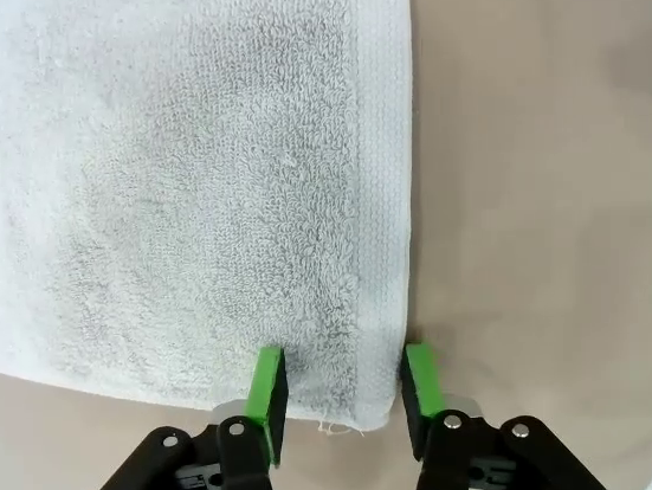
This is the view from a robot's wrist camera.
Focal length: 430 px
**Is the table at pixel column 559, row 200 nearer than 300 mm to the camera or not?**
yes

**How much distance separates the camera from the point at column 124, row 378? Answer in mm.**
170 mm

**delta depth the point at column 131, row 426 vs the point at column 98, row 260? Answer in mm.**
26 mm

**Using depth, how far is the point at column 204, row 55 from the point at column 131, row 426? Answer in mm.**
166 mm

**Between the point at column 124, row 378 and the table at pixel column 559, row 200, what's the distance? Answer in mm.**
187 mm

